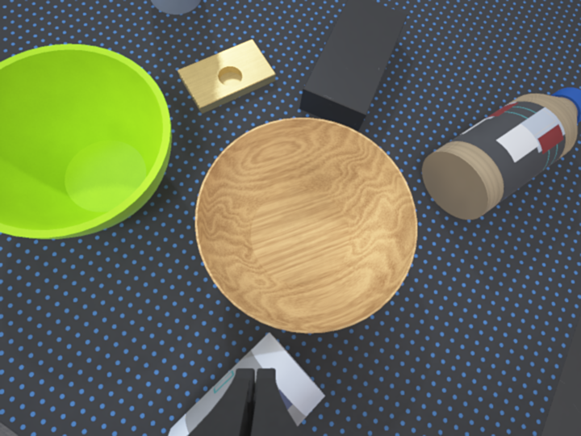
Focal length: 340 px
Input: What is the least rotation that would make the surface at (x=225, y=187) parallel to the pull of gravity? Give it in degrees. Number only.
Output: 30
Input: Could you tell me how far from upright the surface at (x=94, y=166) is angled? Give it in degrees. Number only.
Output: 90
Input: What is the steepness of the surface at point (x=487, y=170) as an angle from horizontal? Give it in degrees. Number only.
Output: 9
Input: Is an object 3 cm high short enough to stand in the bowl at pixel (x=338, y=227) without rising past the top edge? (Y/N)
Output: Y
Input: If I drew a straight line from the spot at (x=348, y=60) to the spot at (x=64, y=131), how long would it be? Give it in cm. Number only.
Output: 22
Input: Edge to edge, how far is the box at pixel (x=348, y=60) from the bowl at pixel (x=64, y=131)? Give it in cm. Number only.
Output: 10
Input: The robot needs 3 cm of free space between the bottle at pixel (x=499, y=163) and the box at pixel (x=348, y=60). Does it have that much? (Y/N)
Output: Y
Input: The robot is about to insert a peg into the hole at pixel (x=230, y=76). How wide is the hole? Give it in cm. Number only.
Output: 2
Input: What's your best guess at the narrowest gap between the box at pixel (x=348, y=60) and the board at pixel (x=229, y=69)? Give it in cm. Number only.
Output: 3
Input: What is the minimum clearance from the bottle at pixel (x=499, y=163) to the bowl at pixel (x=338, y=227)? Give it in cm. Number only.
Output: 4
